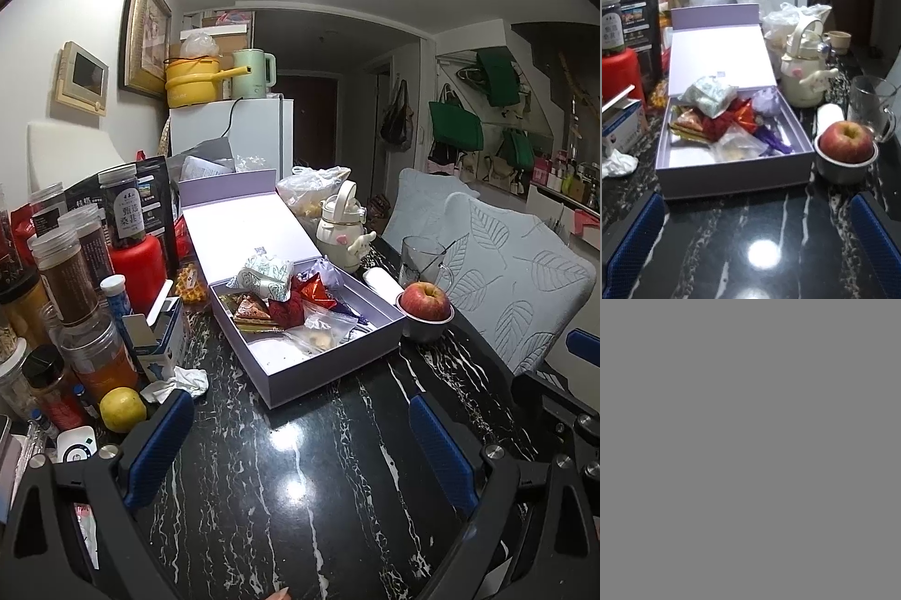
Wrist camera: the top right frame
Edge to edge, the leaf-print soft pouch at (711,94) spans 3.1 inches.
